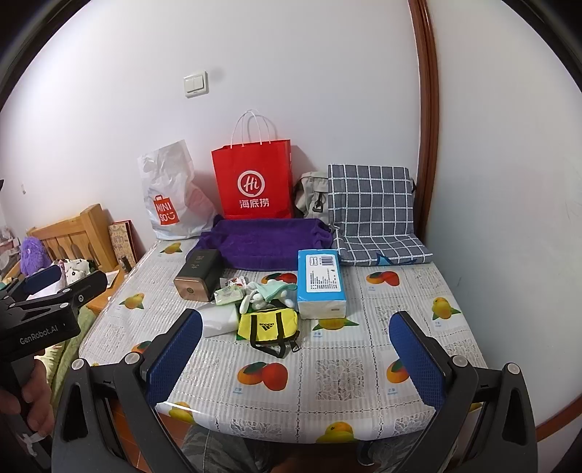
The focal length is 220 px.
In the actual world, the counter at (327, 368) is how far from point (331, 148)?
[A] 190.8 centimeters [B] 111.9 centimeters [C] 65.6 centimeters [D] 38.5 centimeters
[C]

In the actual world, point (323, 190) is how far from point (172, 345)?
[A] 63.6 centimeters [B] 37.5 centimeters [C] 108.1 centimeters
[A]

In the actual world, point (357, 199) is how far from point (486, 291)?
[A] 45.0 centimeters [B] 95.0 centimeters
[A]

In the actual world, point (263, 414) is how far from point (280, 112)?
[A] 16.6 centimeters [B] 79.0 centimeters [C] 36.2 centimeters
[B]

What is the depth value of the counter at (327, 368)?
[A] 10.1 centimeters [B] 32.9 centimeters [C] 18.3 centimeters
[B]

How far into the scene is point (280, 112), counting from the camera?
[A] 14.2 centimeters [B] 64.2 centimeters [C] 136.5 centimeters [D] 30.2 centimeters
[B]

